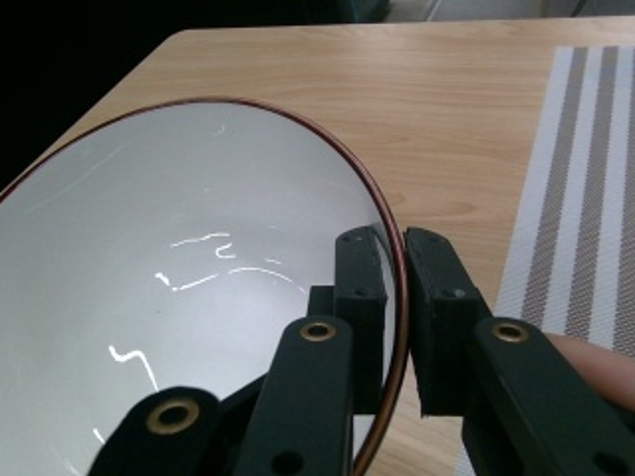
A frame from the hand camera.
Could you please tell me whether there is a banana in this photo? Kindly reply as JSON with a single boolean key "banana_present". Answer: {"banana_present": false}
distance from camera to the striped placemat at (620, 149) (millimeters)? Answer: About 275 millimetres
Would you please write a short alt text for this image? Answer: A dark two-jawed gripper holds the brown rim of a white bowl above a light wooden table, beside a striped mat.
Give the 3D distance separating the spot at pixel (118, 264) and the striped placemat at (620, 149). Answer in millimeters. Answer: About 310 millimetres
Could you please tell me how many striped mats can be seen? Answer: There is one striped mat in view.
